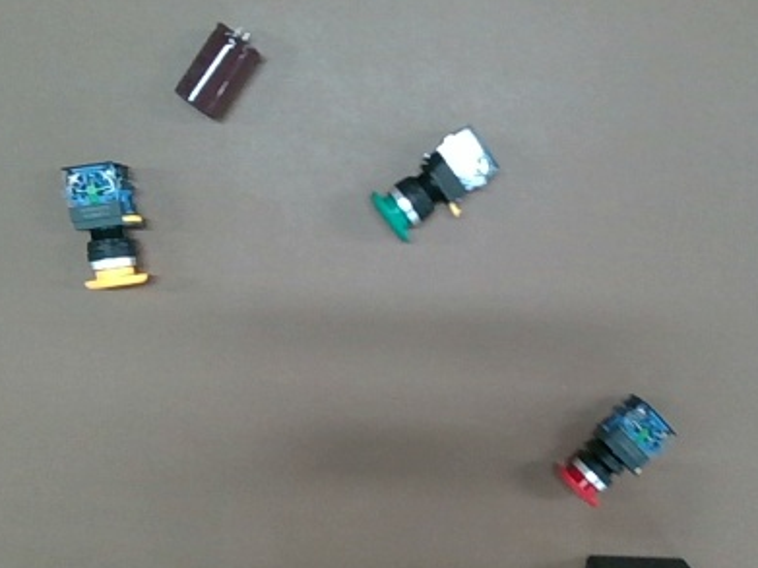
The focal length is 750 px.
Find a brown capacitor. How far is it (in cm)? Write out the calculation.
Location: (223, 64)
Edge pixels: (196, 106), (244, 33)
Size in the image = sqrt((244 - 196)**2 + (106 - 33)**2) = 87 px
Physical size ~ 5.3 cm
Depth = focal length * physical size / size in the image = 750 * 5.3 / 87 = 45.7 cm
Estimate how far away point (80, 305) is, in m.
0.510
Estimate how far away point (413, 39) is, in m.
0.477
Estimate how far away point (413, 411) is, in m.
0.532
